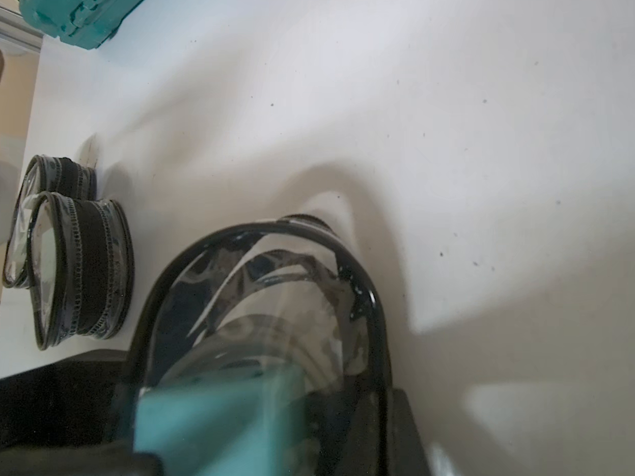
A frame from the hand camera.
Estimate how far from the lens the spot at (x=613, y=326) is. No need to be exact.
3 in.
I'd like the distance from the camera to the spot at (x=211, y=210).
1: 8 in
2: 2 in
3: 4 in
1
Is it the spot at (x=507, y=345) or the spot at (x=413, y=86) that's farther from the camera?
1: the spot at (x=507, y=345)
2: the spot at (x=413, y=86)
2
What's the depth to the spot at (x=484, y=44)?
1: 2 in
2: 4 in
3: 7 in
2
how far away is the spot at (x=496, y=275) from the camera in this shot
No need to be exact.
3 in.
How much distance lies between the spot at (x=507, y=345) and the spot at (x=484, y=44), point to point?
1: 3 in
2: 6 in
1
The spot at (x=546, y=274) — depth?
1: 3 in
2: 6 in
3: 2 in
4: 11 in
1
